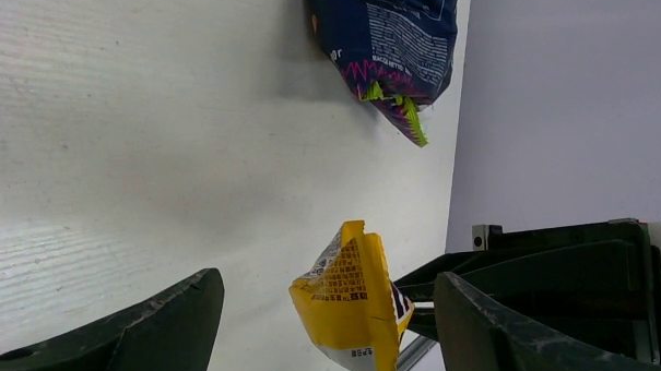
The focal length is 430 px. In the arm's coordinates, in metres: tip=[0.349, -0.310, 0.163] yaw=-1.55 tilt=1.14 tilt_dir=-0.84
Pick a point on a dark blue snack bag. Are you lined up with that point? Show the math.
Dark blue snack bag: pixel (388, 21)
Where the gripper would land if lowered vertically: (98, 228)
Offset right in the image ≈ 0.174 m
Offset up in the image ≈ 0.122 m
Image right, in the arm's axes = (cos(yaw), sin(yaw)) = (cos(-1.55), sin(-1.55)) = (0.021, -1.000)
Image up, in the arm's axes = (-sin(yaw), cos(yaw)) = (1.000, 0.021)
Move = offset right × image right + offset up × image up = 0.174 × (0.021, -1.000) + 0.122 × (1.000, 0.021) = (0.126, -0.171) m
Goal = tip + move = (0.349, -0.310) + (0.126, -0.171) = (0.475, -0.481) m
Length of the move = √(0.126² + (-0.171)²) = 0.212 m
Lined up (within 0.02 m)? 0.212 ≥ 0.02, so no
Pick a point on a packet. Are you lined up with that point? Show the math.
Packet: pixel (355, 294)
Where the gripper would land if lowered vertically: (98, 228)
Offset right in the image ≈ 0.009 m
Offset up in the image ≈ -0.006 m
Image right, in the arm's axes = (cos(yaw), sin(yaw)) = (cos(-1.55), sin(-1.55)) = (0.021, -1.000)
Image up, in the arm's axes = (-sin(yaw), cos(yaw)) = (1.000, 0.021)
Move = offset right × image right + offset up × image up = 0.009 × (0.021, -1.000) + (-0.006) × (1.000, 0.021) = (-0.006, -0.009) m
Goal = tip + move = (0.349, -0.310) + (-0.006, -0.009) = (0.343, -0.319) m
Length of the move = √((-0.006)² + (-0.009)²) = 0.011 m
Lined up (within 0.02 m)? 0.011 < 0.02, so yes
